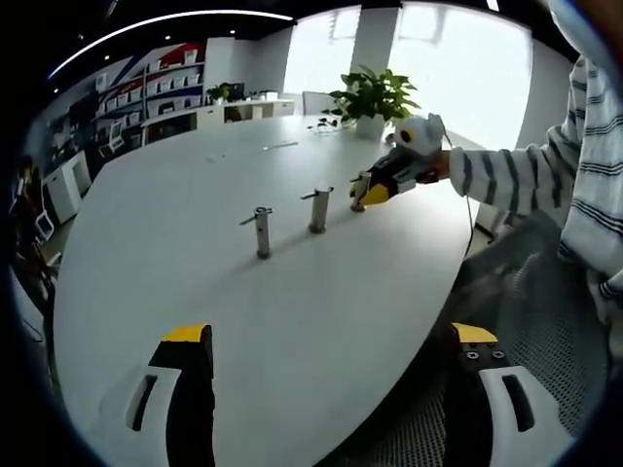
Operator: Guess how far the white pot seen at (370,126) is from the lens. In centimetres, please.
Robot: 82 centimetres
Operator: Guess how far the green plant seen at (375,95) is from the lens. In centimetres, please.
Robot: 72 centimetres
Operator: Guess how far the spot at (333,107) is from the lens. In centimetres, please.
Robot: 165 centimetres
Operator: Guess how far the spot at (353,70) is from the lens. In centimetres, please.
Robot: 221 centimetres
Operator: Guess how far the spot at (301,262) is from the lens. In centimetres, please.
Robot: 24 centimetres
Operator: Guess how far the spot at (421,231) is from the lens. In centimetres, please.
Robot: 33 centimetres
